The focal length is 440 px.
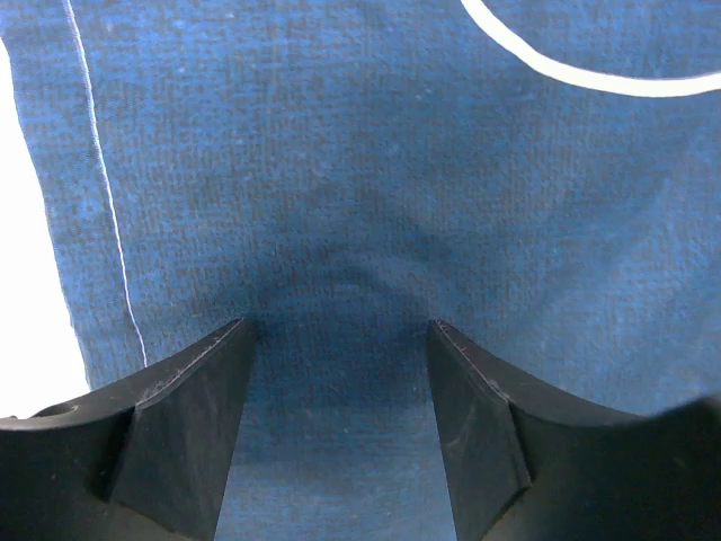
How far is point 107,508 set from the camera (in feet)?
0.216

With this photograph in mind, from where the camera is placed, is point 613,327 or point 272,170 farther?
point 613,327

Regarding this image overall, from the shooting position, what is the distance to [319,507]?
174mm

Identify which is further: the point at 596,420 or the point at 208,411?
the point at 208,411

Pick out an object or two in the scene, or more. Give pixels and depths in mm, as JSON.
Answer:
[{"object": "blue cloth", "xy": [338, 203], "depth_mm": 139}]

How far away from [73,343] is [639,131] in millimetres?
199

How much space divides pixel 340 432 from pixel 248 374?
0.044 metres

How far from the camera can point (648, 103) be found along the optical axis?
0.464 ft

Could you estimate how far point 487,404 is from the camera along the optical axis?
8.2 cm

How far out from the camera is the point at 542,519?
0.064 metres

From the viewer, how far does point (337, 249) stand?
0.144 meters

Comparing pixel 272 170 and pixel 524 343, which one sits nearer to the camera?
pixel 272 170

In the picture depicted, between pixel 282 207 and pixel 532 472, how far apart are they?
0.103 m

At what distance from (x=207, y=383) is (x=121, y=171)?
70 mm

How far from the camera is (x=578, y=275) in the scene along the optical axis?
157 mm

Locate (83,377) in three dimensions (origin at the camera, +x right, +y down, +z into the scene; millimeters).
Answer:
(-92, 33, 146)

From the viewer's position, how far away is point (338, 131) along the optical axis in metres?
0.133

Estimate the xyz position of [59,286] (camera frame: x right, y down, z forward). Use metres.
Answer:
(-0.093, 0.003, 0.137)
